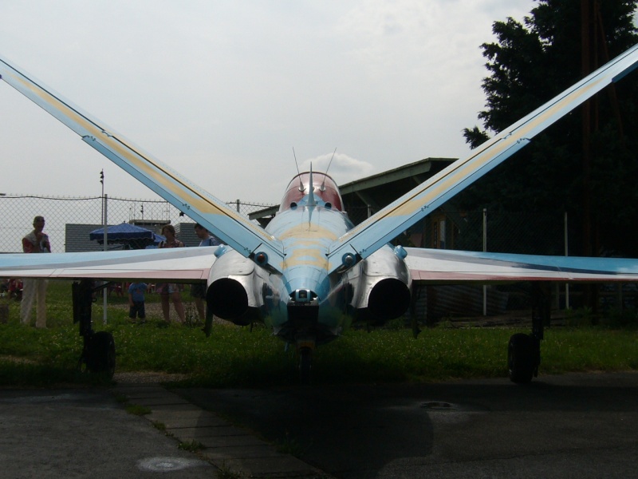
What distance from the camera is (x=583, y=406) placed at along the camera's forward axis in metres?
6.94

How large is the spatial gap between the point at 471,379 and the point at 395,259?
2.87 meters

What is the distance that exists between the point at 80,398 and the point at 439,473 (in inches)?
160

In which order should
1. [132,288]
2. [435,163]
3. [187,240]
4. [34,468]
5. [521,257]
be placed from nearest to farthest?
[34,468], [521,257], [132,288], [435,163], [187,240]

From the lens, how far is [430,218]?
1870 cm

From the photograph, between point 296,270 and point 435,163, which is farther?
point 435,163

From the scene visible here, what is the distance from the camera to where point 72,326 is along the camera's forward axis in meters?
12.3

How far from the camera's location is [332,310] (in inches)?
209

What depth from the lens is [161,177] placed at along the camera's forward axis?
5199mm

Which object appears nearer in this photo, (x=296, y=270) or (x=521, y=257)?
(x=296, y=270)

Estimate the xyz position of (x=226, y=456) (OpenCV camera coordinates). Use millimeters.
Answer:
(-663, 1546, 4855)

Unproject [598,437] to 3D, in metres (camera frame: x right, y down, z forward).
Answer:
(2.32, 1.64, 5.64)

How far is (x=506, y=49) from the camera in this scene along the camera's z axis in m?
17.5

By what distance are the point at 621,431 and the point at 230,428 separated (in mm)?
3365

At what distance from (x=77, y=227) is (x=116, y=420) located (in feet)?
50.3

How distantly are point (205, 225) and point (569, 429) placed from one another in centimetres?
360

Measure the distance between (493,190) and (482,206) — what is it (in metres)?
0.49

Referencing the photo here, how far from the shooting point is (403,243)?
15.4 meters

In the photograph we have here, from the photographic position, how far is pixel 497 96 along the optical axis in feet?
58.1

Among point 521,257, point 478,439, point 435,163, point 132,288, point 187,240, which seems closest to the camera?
point 478,439

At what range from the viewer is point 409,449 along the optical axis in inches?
203

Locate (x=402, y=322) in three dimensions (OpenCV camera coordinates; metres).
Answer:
(1.73, 1.71, 14.11)

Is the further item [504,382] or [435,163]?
[435,163]
